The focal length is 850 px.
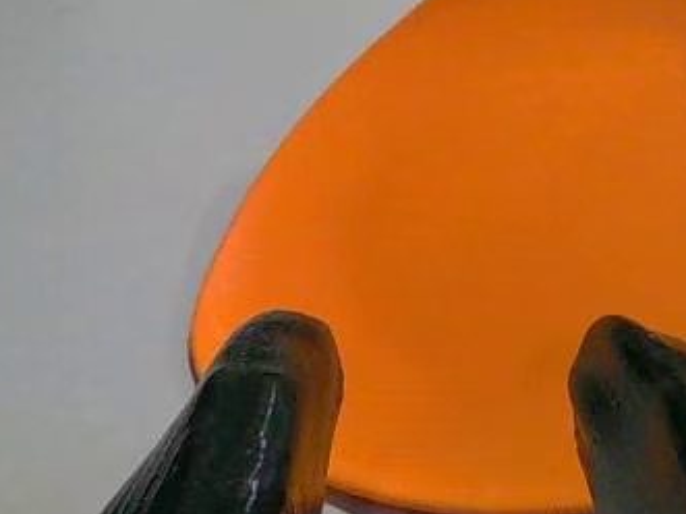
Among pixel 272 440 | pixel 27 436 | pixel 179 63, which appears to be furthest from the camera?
pixel 179 63

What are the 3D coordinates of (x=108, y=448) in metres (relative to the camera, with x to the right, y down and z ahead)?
(-0.066, 0.054, 0.239)

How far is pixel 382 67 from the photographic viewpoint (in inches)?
13.47

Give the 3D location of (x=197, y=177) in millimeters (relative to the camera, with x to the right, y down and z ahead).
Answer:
(-59, -32, 350)

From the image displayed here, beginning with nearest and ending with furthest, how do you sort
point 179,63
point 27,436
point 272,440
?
point 272,440 → point 27,436 → point 179,63

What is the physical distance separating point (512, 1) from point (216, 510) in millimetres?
299

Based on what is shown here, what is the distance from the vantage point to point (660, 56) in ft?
0.912

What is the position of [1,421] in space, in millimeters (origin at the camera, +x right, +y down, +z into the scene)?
(-101, 49, 252)

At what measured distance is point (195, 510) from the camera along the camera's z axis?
0.208ft

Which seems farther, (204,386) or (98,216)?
(98,216)

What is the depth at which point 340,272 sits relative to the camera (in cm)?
28.2

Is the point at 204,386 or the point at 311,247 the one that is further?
the point at 311,247

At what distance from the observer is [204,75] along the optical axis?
0.431m

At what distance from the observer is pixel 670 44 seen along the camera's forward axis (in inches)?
10.95

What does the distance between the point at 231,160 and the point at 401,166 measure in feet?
0.285

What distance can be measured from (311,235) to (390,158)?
0.147ft

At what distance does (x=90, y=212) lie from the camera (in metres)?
0.339

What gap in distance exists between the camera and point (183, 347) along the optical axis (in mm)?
269

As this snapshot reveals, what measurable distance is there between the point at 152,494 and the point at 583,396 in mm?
54

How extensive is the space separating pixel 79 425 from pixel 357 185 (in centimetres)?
12.3

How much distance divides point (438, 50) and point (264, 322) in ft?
0.863

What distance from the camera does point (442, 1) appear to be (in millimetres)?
349
